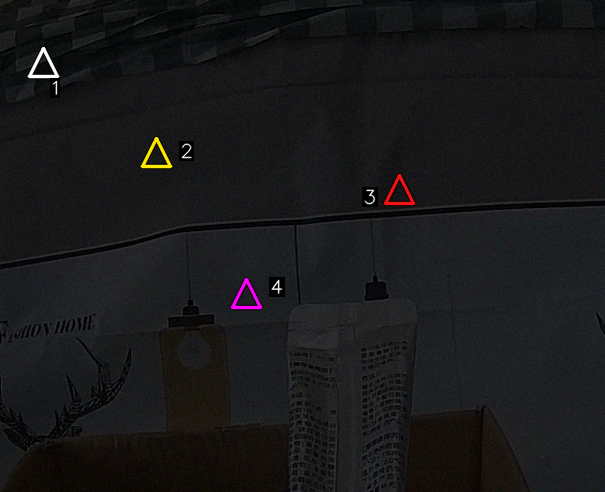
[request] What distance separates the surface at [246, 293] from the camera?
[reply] 0.618 meters
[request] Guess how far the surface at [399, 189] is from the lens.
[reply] 0.620 meters
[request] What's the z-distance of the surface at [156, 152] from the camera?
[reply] 0.640 meters
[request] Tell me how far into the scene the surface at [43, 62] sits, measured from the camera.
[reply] 0.626 meters
